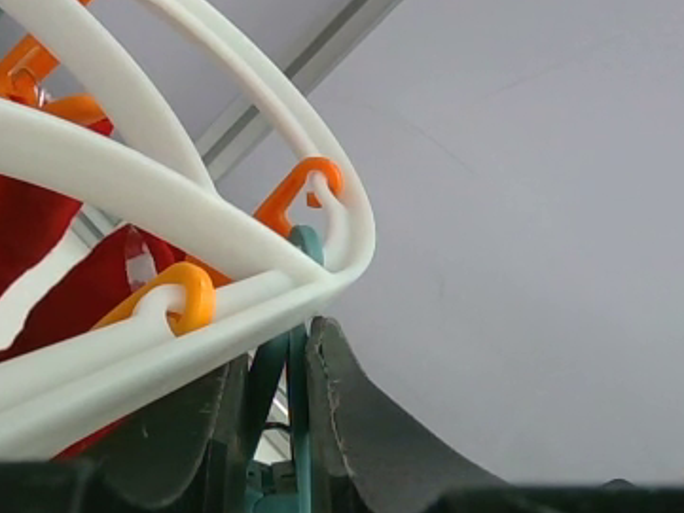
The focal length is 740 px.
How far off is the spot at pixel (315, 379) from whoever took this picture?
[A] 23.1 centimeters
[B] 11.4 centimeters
[B] 11.4 centimeters
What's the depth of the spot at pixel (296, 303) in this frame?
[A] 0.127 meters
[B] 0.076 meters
[A] 0.127 meters
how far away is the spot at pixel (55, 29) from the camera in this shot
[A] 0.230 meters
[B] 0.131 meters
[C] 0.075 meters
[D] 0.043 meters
[B] 0.131 meters
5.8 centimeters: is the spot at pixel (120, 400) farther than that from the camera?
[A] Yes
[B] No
[A] Yes
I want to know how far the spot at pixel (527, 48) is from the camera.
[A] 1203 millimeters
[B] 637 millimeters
[B] 637 millimeters
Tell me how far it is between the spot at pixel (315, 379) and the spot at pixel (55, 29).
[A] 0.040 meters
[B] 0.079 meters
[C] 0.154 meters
[B] 0.079 meters
